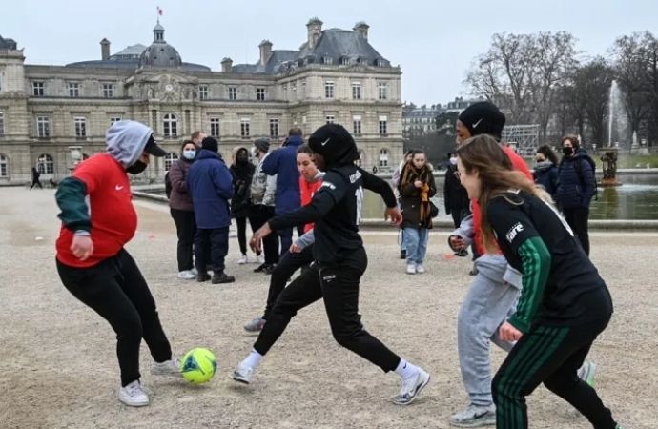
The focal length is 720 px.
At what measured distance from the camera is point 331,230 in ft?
14.9

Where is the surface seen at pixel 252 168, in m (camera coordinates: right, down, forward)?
(-1.10, -0.66, 10.36)

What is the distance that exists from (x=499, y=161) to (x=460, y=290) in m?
5.06

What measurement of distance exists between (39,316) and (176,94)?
68.9 meters

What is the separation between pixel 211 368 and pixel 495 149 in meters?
2.60

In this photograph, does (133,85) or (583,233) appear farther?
(133,85)

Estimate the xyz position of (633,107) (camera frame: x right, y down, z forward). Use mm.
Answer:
(27719, -9760, 65875)

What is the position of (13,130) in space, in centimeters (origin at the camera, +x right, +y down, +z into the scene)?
(-2987, -800, 6862)

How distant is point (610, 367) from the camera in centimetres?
527

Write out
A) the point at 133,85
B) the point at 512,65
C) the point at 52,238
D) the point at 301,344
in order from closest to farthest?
the point at 301,344 < the point at 52,238 < the point at 512,65 < the point at 133,85

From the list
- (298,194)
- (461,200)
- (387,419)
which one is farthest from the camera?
(461,200)

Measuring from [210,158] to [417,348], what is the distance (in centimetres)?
423

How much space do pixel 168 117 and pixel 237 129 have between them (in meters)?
8.58

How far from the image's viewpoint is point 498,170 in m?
3.40

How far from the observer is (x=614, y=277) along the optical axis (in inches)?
349

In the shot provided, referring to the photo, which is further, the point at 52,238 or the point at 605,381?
the point at 52,238

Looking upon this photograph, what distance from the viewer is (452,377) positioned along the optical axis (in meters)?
5.13

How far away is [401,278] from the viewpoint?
9.17 m

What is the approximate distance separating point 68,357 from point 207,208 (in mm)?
3426

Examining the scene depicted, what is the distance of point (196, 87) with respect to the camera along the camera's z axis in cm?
7638

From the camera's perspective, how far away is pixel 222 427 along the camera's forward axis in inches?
167

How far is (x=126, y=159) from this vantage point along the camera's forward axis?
4.62 metres

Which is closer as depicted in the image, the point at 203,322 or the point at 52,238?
the point at 203,322
